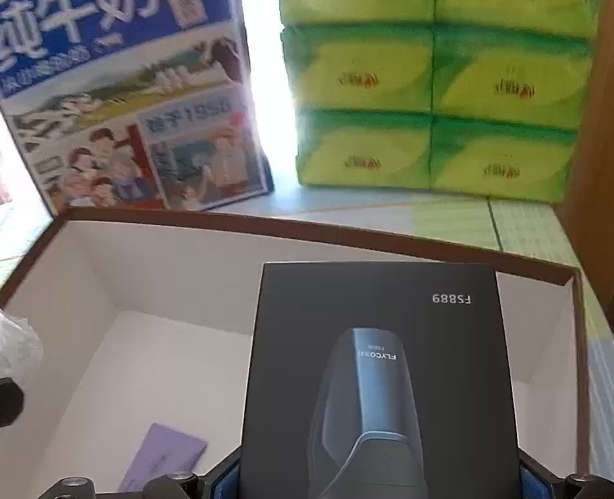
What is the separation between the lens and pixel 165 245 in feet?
1.032

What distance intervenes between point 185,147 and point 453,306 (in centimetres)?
35.5

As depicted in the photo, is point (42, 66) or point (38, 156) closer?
point (42, 66)

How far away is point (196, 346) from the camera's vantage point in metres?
0.361

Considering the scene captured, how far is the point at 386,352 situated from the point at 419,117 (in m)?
0.331

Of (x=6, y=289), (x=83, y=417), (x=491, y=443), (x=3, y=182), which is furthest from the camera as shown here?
(x=3, y=182)

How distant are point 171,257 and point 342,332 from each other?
218 mm

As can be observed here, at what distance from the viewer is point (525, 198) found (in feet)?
1.404

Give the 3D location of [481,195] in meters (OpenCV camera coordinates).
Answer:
(0.167, -0.057, 0.446)

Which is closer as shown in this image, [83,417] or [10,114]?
[83,417]

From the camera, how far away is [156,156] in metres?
0.429

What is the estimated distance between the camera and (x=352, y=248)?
0.266 meters

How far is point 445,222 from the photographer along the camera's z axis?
430 millimetres

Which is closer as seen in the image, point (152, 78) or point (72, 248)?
point (72, 248)

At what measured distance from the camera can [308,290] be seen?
0.462 ft

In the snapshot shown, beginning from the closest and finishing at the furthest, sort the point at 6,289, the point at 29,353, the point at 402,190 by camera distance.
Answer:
the point at 29,353
the point at 6,289
the point at 402,190

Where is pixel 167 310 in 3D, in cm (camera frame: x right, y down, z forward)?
(-11.2, 4.6, 37.3)

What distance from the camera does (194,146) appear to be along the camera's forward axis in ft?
1.424

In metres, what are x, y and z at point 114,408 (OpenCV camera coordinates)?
(-0.150, 0.113, 0.331)

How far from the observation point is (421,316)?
131 millimetres

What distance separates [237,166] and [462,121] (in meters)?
0.212

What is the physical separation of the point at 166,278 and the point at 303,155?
193 millimetres

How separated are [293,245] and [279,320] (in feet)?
0.470
